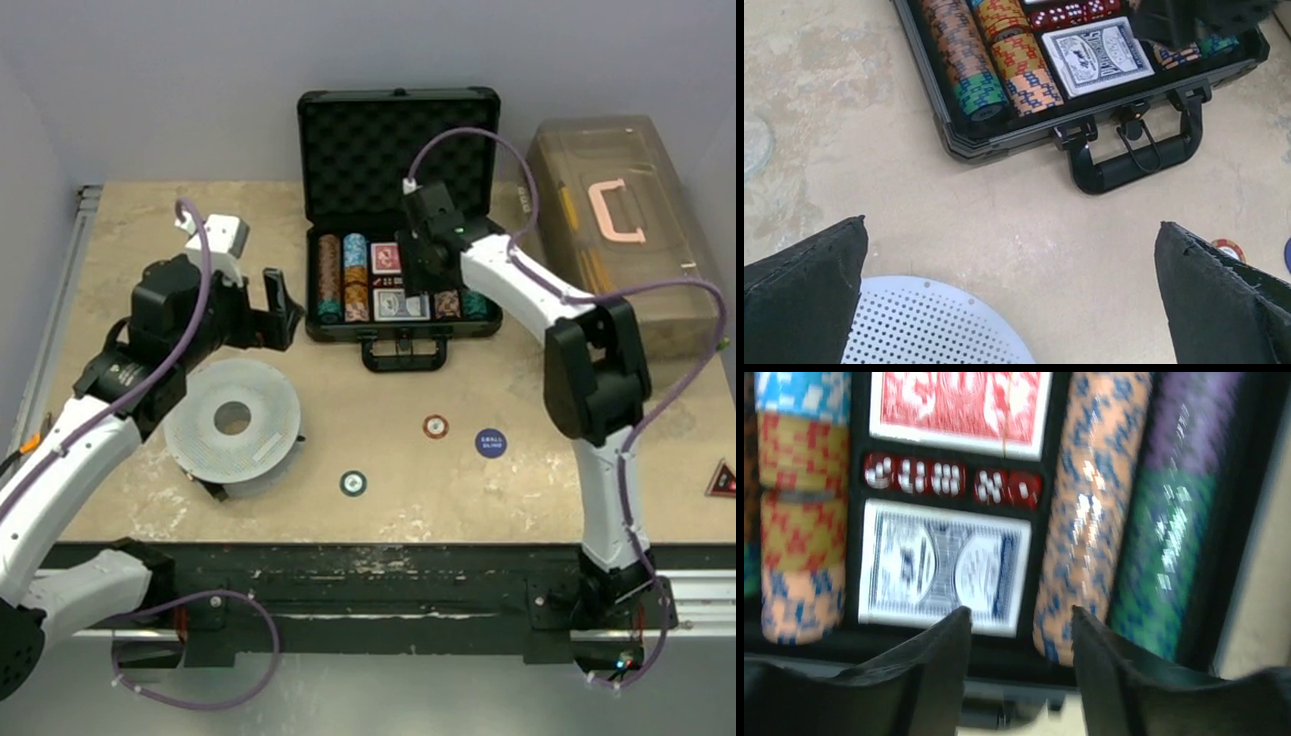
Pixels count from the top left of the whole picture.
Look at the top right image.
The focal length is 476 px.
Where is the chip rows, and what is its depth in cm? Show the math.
Pixel: (943, 4)
Opposite edges: (932, 36), (974, 18)
Apparent size = sqrt((974 - 932)**2 + (36 - 18)**2) = 46 px
Real size ~ 3.8 cm
Depth = focal length * real size / apparent size = 476 * 3.8 / 46 = 39.3 cm
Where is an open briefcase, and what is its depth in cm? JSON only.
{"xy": [1003, 139], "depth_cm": 35.7}
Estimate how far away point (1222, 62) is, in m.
0.44
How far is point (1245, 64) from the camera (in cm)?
44.2
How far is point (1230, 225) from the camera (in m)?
0.44
